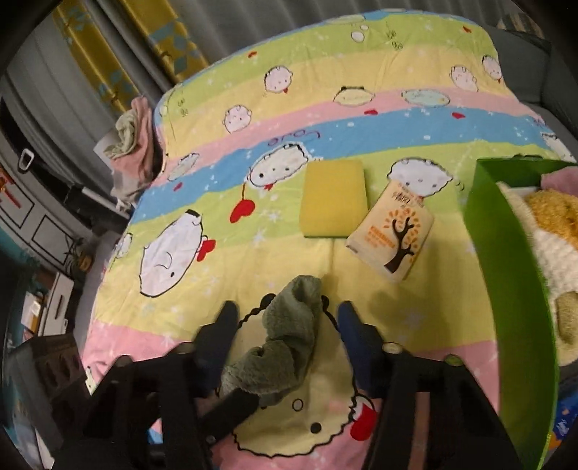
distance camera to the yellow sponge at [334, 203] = 20.3 centimeters
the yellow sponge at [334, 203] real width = 6.2 centimeters
